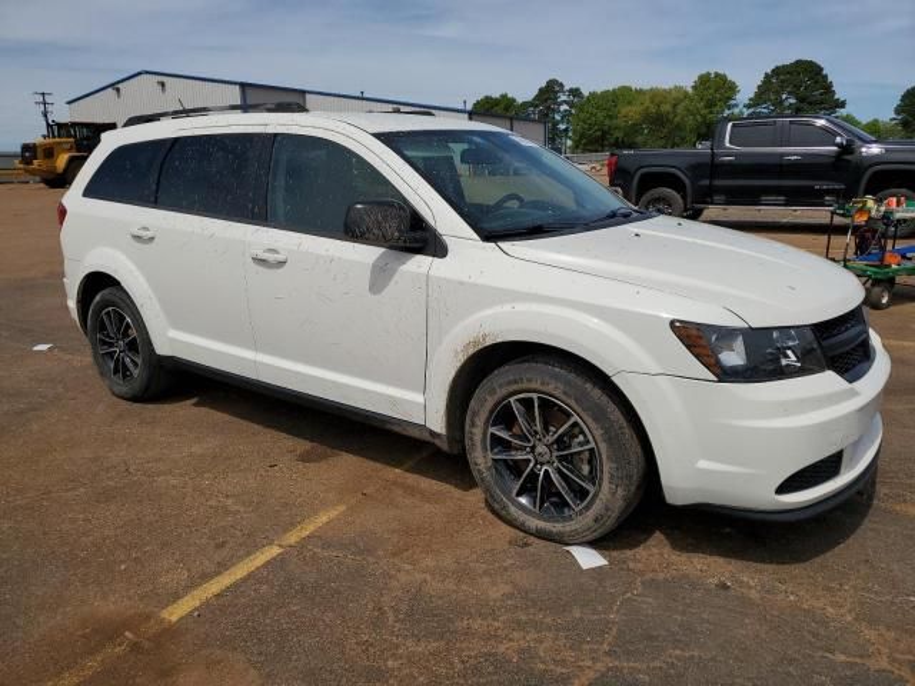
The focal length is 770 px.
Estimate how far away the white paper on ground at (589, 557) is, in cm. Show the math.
Opposite edges: (564, 547), (609, 564)
True span ≈ 19.6 cm
Span in pixels = √((609 - 564)² + (564 - 547)²) = 48 px
Depth = focal length × true span / span in pixels = 770 × 19.6 / 48 = 314.4 cm
